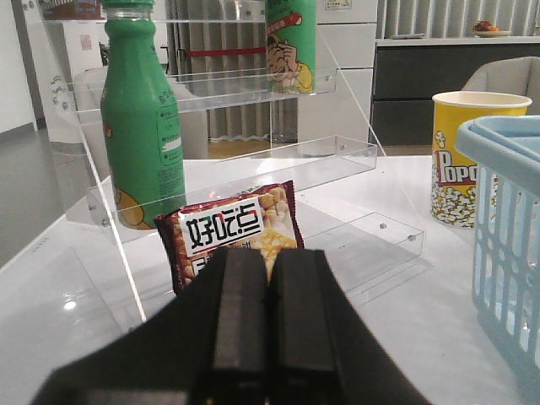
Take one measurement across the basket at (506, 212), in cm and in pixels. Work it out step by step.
True span ≈ 20.9 cm
Opposite edges: (498, 116), (498, 349)
Apparent span = 349 − 116 = 233 px
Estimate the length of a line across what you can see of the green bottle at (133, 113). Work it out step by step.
True span ≈ 6.5 cm
Opposite edges: (101, 118), (177, 107)
Apparent span = √((177 − 101)² + (118 − 107)²) = 77 px
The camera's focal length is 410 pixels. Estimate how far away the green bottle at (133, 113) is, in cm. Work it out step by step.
Distance = focal length × true span / apparent span = 410 × 6.5 / 77 = 34.6 cm
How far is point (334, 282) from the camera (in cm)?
9.9
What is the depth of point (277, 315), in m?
0.09
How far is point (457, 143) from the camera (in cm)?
35.6
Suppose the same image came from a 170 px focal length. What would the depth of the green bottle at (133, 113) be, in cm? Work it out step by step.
Distance = focal length × true span / apparent span = 170 × 6.5 / 77 = 14.4 cm
